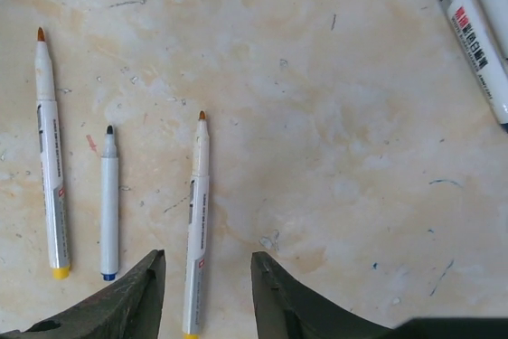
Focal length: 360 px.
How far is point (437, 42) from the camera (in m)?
0.17
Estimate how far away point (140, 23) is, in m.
0.18
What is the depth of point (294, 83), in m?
0.18
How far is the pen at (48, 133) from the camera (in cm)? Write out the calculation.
Actual size ≈ 13.5 cm
Endpoints: (40, 28), (61, 278)
Size in pixels = √((61 - 40)² + (278 - 28)²) = 251 px
Depth = focal length × actual size / size in pixels = 360 × 13.5 / 251 = 19.4 cm
